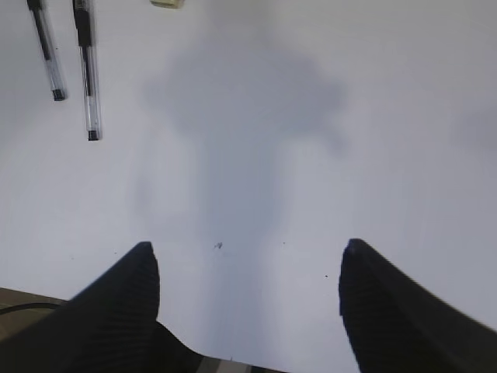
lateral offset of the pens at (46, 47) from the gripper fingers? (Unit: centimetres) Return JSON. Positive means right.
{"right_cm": -17.2}

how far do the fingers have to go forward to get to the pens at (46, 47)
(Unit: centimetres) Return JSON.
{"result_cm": 26.1}

